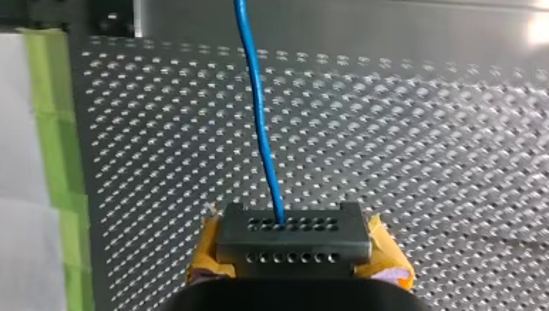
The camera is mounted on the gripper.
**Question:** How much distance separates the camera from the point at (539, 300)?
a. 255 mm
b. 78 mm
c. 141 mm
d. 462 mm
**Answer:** d

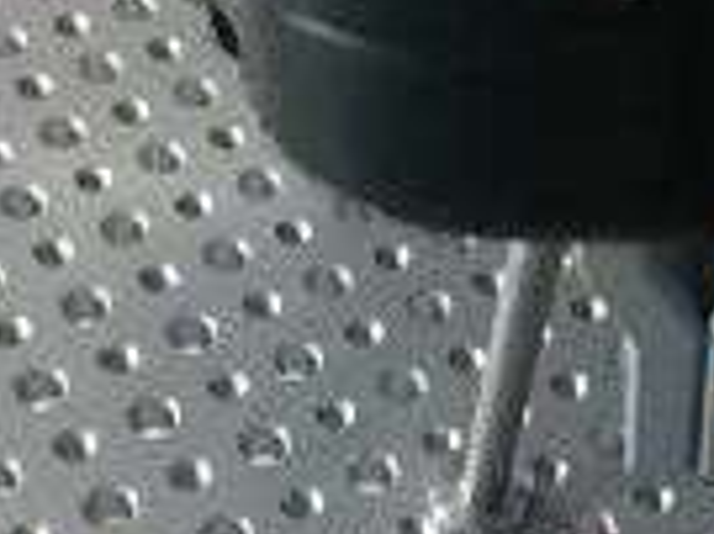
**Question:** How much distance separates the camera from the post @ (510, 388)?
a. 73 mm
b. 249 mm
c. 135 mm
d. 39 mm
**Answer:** b

